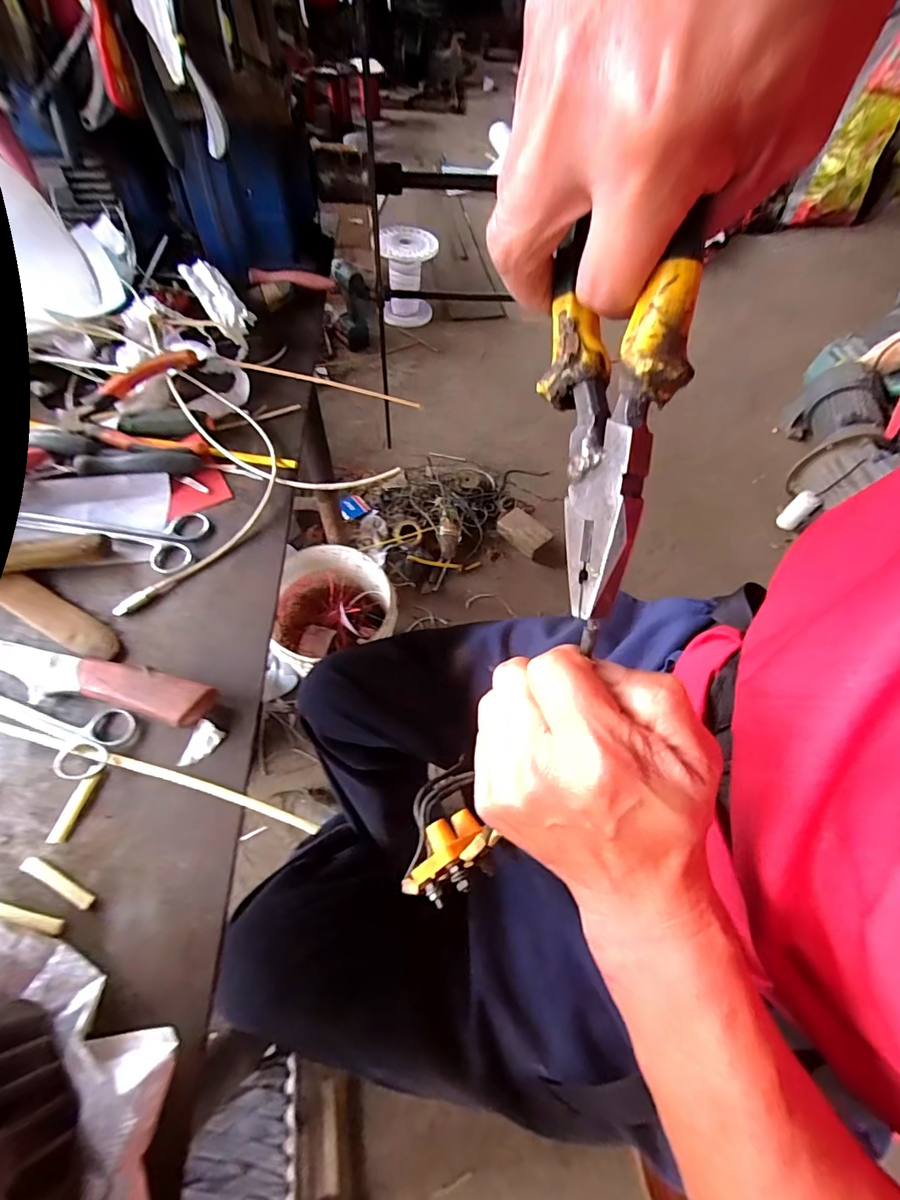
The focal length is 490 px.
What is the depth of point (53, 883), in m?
0.280
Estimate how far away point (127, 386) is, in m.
0.442
